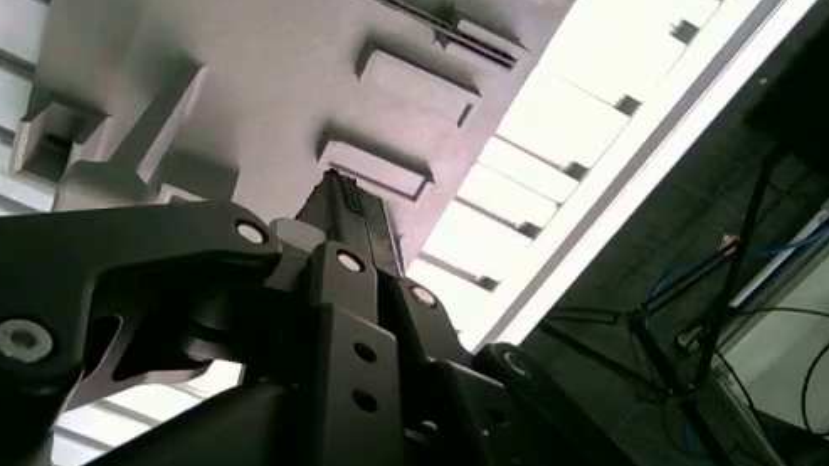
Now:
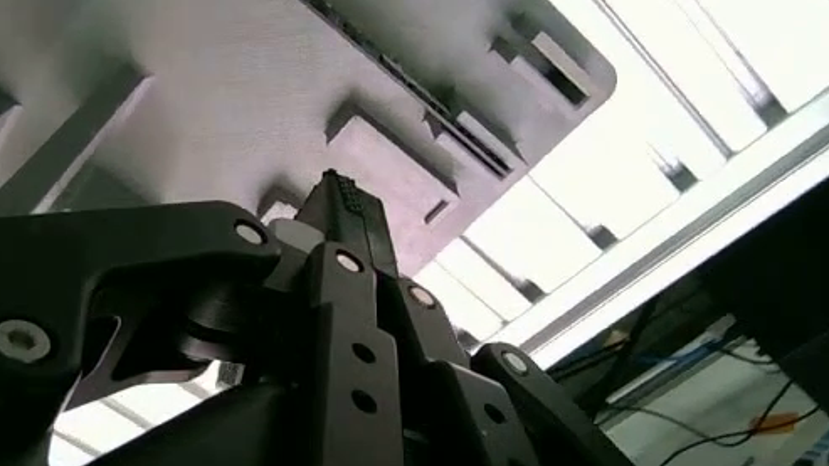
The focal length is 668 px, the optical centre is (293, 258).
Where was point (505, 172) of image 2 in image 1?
[512, 62]
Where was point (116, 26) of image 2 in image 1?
[169, 32]
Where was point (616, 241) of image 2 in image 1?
[638, 105]
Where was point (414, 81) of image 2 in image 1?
[417, 8]
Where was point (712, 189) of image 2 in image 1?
[713, 35]
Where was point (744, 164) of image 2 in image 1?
[736, 2]
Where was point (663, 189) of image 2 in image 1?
[671, 47]
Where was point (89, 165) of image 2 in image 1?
[171, 151]
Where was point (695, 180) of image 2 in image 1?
[696, 30]
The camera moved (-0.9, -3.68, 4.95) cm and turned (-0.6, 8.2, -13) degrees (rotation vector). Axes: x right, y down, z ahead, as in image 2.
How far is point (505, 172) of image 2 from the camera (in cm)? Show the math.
In image 1: (512, 62)
Lens distortion: small
Without the rotation = (512, 62) rotated by (0.6, -8.2, 13) degrees = (449, 104)
Parallax in y = 104 - 172 = -68 px
Pixels from centre = 104 - 258 = -154 px
Depth = (focal length · move down - pixels from centre · move ahead) / parallax = (668 · (-3.68) - (-154) · 4.95) / (-68) = (-2458.24 - (-762.3)) / (-68) = -1695.94 / (-68) = 24.9 cm
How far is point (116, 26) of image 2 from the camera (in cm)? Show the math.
In image 1: (169, 32)
Lens distortion: small
Without the rotation = (169, 32) rotated by (0.6, -8.2, 13) degrees = (125, -17)
Parallax in y = -17 - 26 = -43 px
Pixels from centre = -17 - 258 = -275 px
Depth = (focal length · move down - pixels from centre · move ahead) / parallax = (668 · (-3.68) - (-275) · 4.95) / (-43) = (-2458.24 - (-1361.25)) / (-43) = -1096.99 / (-43) = 25.5 cm
